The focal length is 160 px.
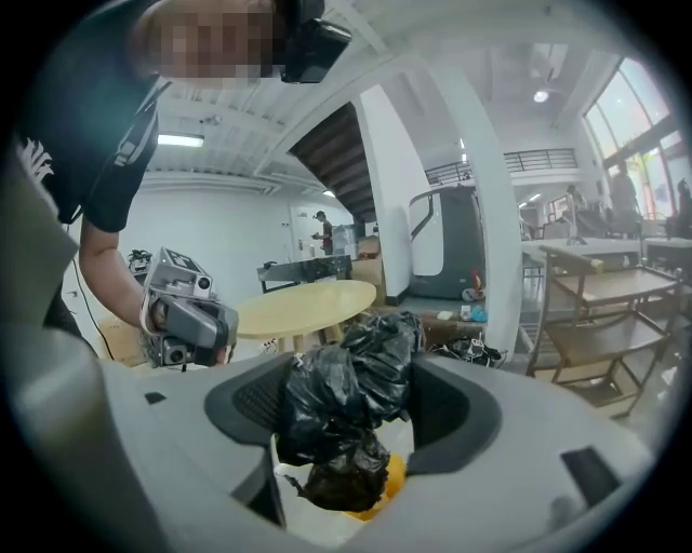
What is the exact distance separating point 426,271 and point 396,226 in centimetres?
54.6

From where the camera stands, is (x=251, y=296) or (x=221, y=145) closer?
(x=221, y=145)

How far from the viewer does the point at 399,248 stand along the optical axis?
1619 millimetres

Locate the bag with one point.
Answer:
[348, 394]

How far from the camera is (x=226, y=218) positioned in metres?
2.711

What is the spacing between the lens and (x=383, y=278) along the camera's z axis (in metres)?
1.535

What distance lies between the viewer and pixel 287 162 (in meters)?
2.475

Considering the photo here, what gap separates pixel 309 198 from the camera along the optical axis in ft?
14.165

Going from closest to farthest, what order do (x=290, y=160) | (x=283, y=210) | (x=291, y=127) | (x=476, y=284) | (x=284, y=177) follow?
(x=476, y=284)
(x=291, y=127)
(x=290, y=160)
(x=284, y=177)
(x=283, y=210)

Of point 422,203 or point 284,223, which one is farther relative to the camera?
point 284,223

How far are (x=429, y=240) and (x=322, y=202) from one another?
159.83 inches

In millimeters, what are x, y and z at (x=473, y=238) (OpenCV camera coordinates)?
(1083, -312, 1162)

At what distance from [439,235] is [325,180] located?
2385 mm

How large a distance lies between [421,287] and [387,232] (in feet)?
2.120

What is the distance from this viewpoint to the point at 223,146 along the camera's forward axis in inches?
69.05

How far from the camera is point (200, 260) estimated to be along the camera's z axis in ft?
7.700

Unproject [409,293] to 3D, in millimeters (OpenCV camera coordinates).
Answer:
(696, 202, 1705)

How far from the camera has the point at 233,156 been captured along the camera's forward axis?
6.987 feet

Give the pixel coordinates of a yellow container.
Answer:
[387, 494]
